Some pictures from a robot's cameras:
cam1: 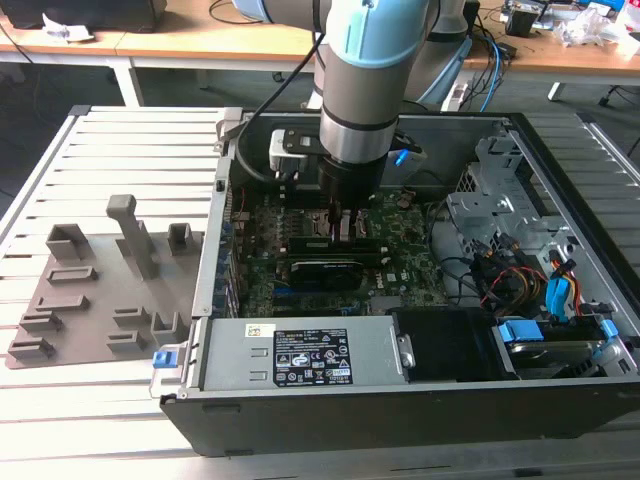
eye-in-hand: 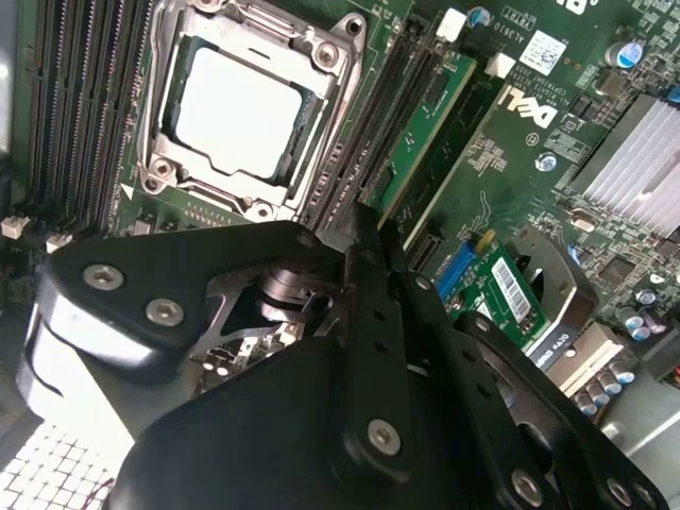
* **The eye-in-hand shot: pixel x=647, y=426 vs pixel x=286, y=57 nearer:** pixel x=286, y=57
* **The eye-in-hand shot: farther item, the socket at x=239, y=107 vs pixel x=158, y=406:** socket at x=239, y=107
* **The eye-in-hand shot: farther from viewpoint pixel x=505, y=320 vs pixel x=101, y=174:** pixel x=101, y=174
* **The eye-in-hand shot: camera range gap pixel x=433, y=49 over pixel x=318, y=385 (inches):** 3
